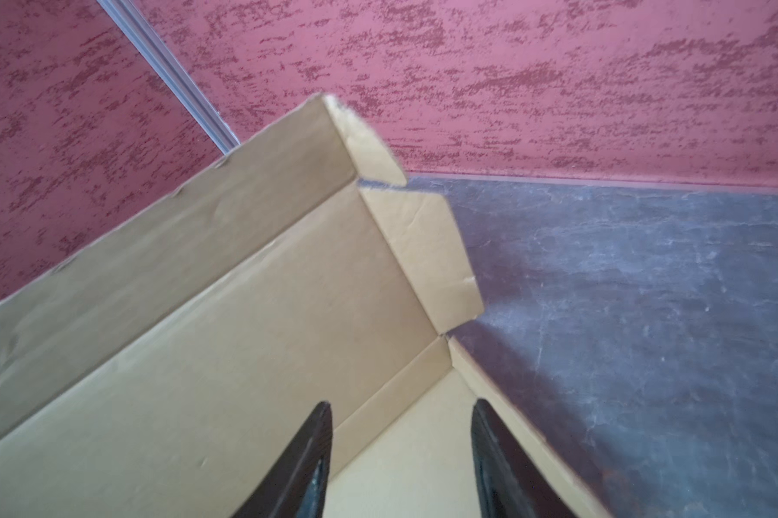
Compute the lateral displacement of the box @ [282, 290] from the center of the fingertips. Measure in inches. Around 2.7 in to the left.
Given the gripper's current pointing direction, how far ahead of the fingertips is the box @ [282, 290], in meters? That'd be 0.087 m.
